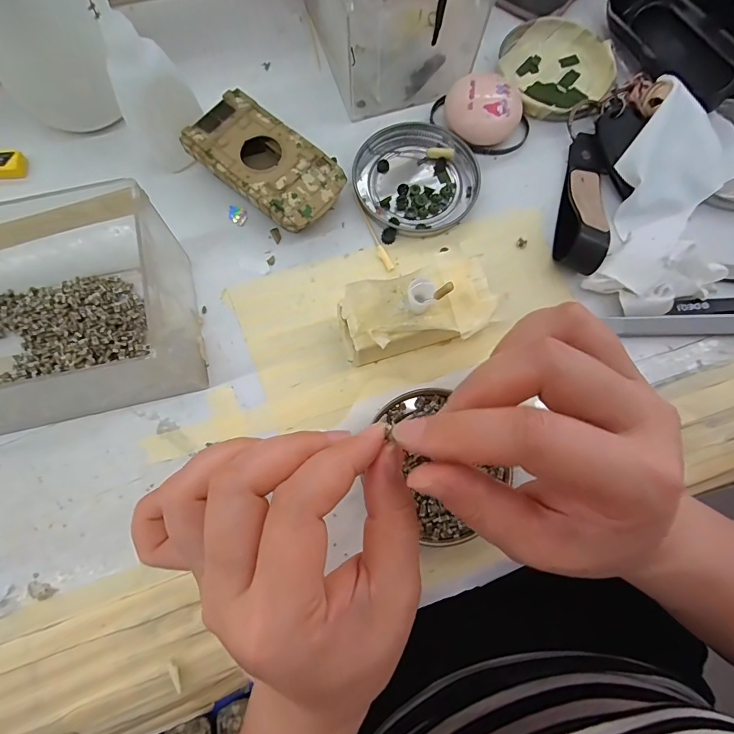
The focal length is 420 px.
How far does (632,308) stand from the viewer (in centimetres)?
24.7

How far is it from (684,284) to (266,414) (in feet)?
0.84

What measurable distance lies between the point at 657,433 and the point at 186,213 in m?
0.28

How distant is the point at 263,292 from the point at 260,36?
20.1 centimetres

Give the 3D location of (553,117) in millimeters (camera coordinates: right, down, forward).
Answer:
(126, -168, 286)

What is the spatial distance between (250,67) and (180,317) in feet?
0.63

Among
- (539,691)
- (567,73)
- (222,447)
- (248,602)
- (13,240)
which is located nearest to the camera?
(248,602)

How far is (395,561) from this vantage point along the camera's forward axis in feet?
0.50

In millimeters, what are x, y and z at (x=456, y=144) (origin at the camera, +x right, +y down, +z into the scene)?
(59, -147, 281)

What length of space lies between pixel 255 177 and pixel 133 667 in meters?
0.26

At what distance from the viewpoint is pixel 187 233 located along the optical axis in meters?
0.27

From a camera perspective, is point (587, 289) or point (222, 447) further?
point (587, 289)

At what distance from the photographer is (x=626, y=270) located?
0.803 ft

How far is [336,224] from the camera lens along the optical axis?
0.27 meters

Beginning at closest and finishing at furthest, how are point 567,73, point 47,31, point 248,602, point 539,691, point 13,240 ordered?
point 248,602, point 13,240, point 47,31, point 539,691, point 567,73

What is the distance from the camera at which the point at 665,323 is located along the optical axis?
0.818 feet

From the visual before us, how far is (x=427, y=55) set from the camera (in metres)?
0.27

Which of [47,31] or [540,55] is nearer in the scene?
[47,31]

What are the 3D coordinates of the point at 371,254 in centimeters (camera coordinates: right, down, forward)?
(0.3, -7.0, 26.4)

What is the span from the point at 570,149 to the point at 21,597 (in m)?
0.41

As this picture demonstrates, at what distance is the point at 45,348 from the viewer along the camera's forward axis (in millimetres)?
238

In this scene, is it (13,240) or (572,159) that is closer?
(13,240)

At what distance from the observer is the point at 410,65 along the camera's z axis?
0.27m
